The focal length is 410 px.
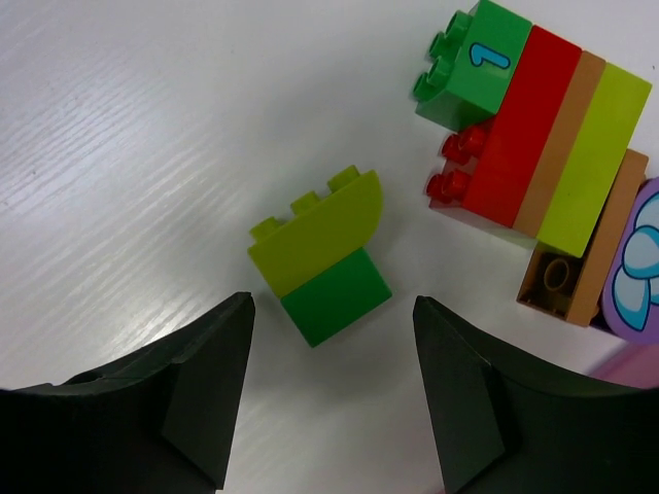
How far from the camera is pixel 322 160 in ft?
0.510

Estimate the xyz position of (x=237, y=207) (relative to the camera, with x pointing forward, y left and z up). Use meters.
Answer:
(0.153, 0.038, 0.017)

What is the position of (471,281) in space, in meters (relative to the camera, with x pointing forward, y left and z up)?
(0.167, -0.055, -0.012)

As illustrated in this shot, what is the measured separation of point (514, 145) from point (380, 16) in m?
0.072

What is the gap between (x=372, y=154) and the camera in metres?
0.158

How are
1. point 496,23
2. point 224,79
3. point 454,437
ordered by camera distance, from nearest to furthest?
point 454,437, point 496,23, point 224,79

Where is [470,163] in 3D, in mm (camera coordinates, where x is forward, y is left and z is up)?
(139, -46, 30)

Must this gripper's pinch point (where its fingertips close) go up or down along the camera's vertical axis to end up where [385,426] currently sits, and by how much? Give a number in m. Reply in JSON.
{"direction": "down", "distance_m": 0.052}

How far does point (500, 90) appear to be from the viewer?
0.130 m

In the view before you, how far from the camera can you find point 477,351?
0.303ft

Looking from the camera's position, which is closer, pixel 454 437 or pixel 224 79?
pixel 454 437

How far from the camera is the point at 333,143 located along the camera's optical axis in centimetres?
15.5

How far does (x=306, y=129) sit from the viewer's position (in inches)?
6.05

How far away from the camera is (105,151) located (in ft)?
0.479

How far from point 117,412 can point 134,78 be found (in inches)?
5.01

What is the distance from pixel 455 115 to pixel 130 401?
132 millimetres

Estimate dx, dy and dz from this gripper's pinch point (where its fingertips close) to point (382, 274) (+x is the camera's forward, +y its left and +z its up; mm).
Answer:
(14, -21, 13)

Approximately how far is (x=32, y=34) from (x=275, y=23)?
8.4 cm

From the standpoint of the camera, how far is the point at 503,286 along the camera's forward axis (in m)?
0.169

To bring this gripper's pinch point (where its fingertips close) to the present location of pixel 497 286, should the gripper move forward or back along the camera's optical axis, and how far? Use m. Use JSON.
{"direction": "forward", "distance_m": 0.020}

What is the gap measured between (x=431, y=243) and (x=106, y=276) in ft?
0.413

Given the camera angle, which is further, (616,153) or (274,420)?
(274,420)

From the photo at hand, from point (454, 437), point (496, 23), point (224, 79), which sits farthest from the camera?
point (224, 79)

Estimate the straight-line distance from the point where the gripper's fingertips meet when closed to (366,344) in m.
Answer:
0.027

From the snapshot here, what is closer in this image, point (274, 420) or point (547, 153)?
point (547, 153)

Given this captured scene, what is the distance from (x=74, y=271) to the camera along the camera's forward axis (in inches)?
5.85

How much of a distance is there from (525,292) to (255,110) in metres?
0.131
